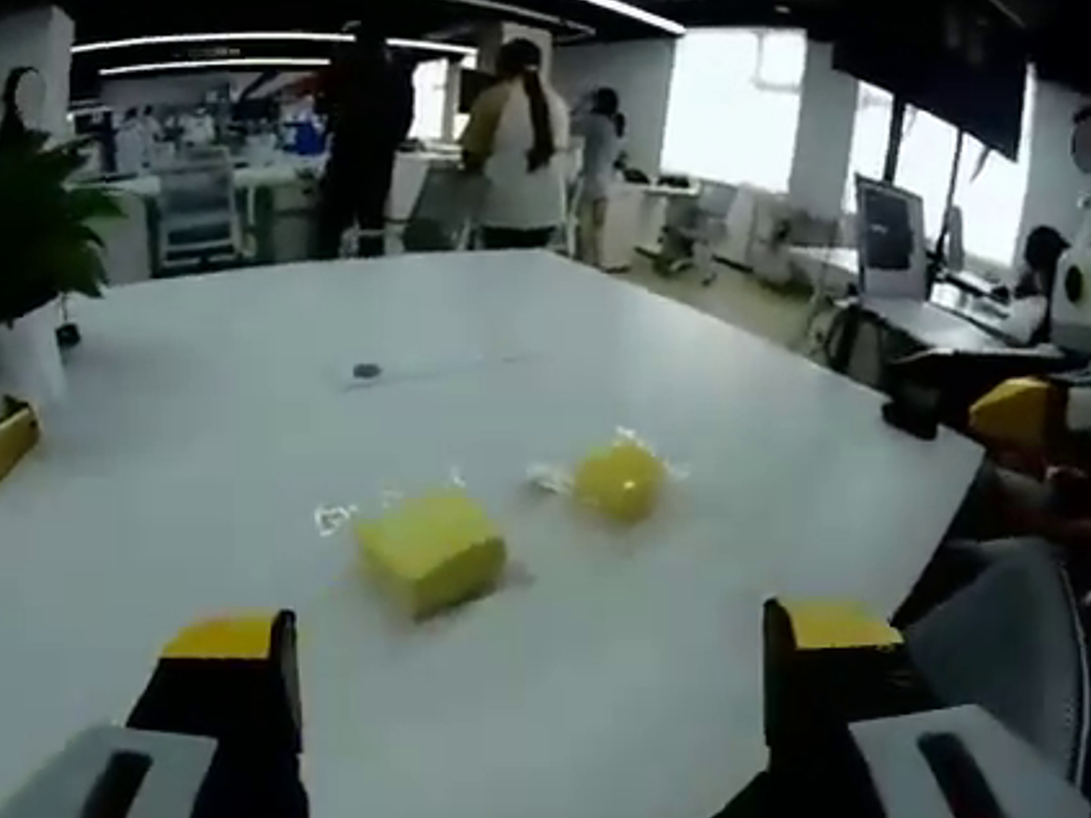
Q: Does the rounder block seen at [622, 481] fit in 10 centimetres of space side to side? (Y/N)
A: Y
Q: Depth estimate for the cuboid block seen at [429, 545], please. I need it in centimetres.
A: 35.0
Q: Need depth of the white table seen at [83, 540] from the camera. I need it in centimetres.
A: 31.8
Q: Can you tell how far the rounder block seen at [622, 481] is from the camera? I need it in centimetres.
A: 45.4
